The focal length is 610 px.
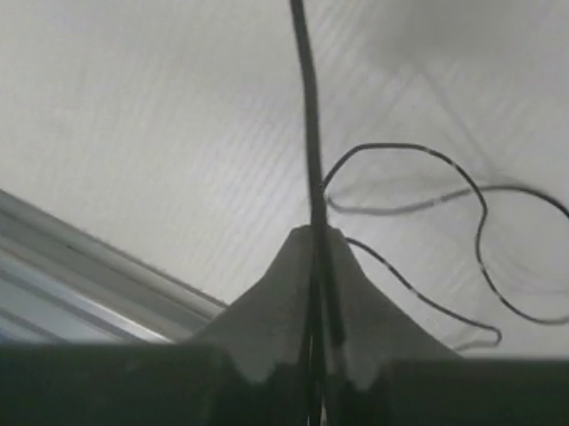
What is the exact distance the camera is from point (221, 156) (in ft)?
0.730

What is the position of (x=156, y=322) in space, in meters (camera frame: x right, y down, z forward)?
(-0.060, 0.051, 0.290)

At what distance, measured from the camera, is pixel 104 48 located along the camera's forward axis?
207mm

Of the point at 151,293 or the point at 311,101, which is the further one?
the point at 151,293

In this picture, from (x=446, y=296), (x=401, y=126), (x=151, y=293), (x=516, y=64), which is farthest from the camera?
(x=151, y=293)

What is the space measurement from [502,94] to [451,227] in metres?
0.055

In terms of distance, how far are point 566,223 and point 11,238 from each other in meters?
0.234

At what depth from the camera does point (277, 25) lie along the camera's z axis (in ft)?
0.614

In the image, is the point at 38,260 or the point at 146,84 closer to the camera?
the point at 146,84

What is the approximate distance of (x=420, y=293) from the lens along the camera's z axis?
23.9 cm

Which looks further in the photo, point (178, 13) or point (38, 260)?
point (38, 260)

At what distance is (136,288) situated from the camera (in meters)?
0.279

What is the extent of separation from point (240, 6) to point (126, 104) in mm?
59

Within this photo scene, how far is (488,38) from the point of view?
173 mm

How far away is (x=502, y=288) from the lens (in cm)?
22.8

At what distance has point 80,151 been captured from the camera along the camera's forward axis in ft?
0.778

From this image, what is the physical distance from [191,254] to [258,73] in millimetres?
91

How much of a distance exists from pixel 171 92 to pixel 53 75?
0.045 m

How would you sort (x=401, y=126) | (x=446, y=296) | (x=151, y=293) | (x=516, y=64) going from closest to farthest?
(x=516, y=64)
(x=401, y=126)
(x=446, y=296)
(x=151, y=293)

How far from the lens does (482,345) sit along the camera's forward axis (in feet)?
0.814

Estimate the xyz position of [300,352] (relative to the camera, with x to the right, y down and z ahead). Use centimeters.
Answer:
(0.2, 1.8, 7.9)

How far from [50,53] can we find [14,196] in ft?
0.251

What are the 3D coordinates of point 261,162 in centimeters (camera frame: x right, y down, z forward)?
(-0.8, -1.9, 21.9)
